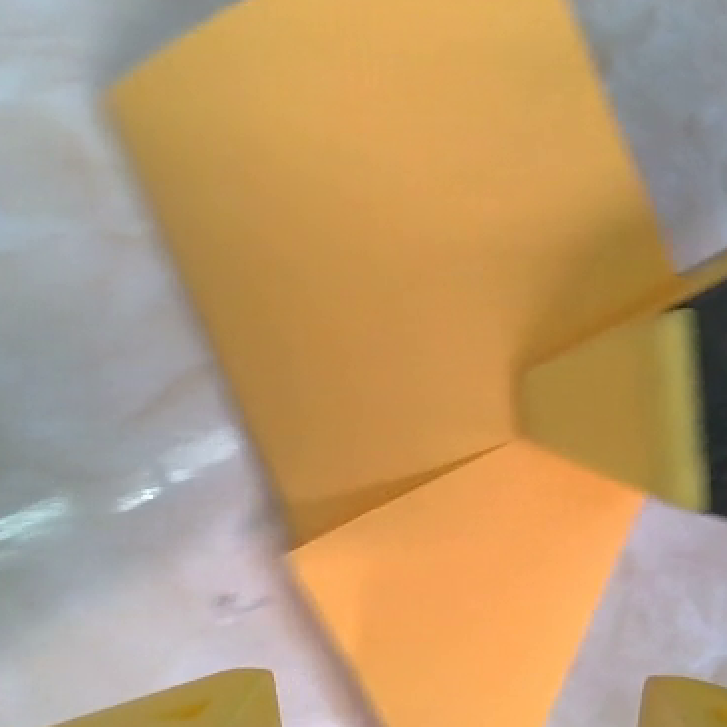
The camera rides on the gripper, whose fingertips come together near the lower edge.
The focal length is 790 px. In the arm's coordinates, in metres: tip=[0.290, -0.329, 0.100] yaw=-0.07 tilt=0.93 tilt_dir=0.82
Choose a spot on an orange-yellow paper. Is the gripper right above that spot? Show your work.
Orange-yellow paper: pixel (384, 169)
Going straight down, the gripper lands at: (189, 663)
Error right in the picture: about 0.005 m
Error up in the picture: about 0.086 m
Picture right, in the arm's axes = (cos(yaw), sin(yaw)) = (cos(-0.07), sin(-0.07)) = (0.998, -0.070)
Picture up, in the arm's axes = (-sin(yaw), cos(yaw)) = (0.070, 0.998)
Move = error right * picture right + error up * picture up = 0.005 * (0.998, -0.070) + 0.086 * (0.070, 0.998) = (0.011, 0.085) m
New position = tip + move = (0.290, -0.329) + (0.011, 0.085) = (0.301, -0.244) m
Distance to move = sqrt(0.011^2 + 0.085^2) = 0.086 m
Lined up (within 0.02 m)? 0.086 >= 0.02, so no
